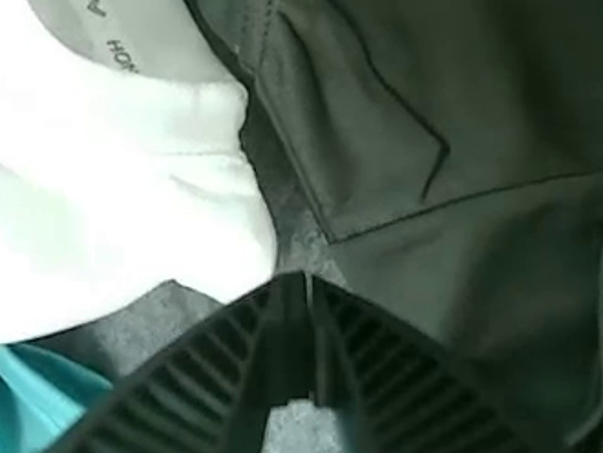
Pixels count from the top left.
Point (x=198, y=291) — depth in centimetres?
24.2
Point (x=527, y=134) — depth in centimetres?
20.8
Point (x=121, y=126) — depth in centimetres?
19.6
Point (x=454, y=389) — depth in centimetres?
10.2
Point (x=437, y=163) — depth in centimetres?
21.1
